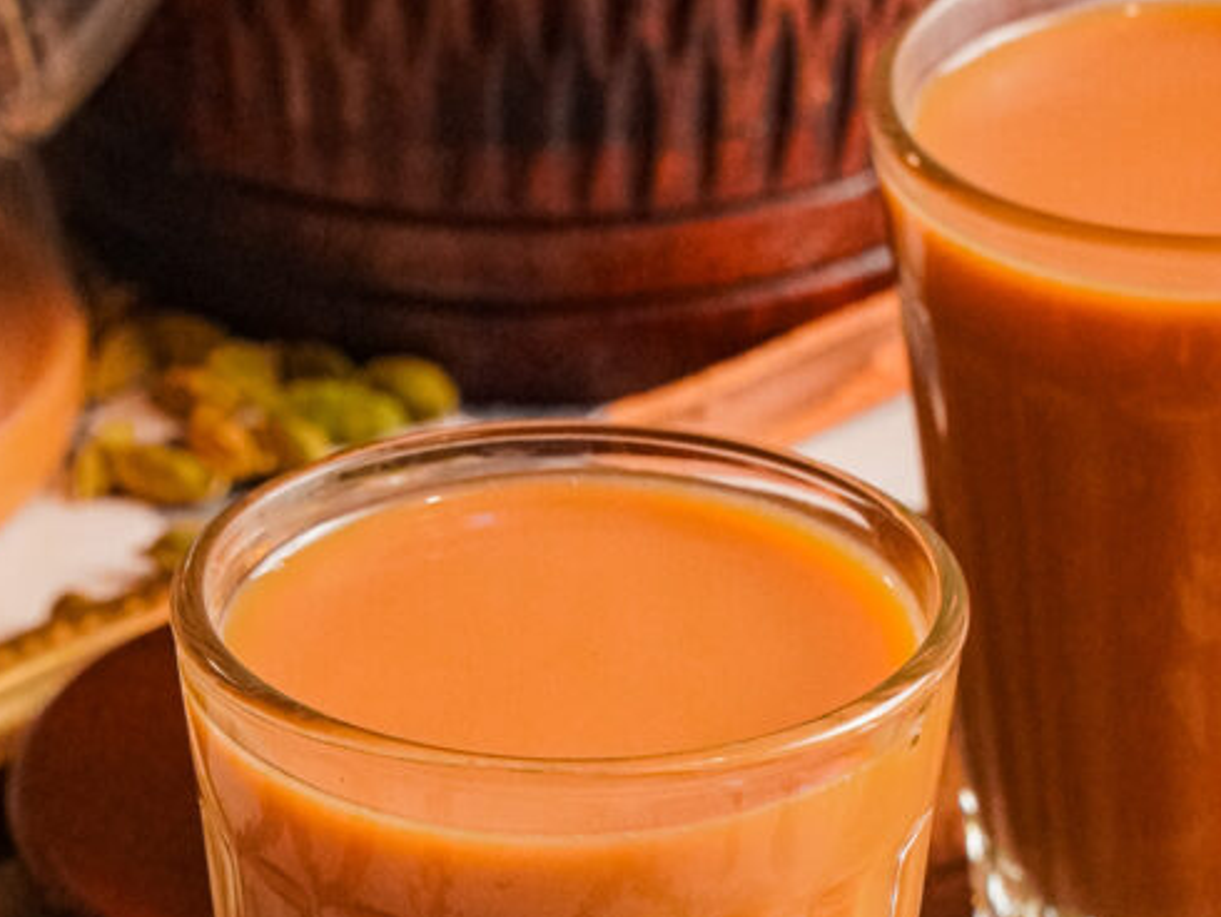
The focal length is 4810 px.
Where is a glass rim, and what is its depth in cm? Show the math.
Location: (546, 449)
Opposite edges: (178, 586), (968, 601)
Size in the image = √((968 − 178)² + (601 − 586)²) = 790 px
Actual size ≈ 6.9 cm
Depth = focal length × actual size ÷ size in the image = 4810 × 6.9 ÷ 790 = 42.0 cm
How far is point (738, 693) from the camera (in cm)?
41.8
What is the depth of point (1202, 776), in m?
0.514
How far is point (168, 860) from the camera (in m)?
0.518
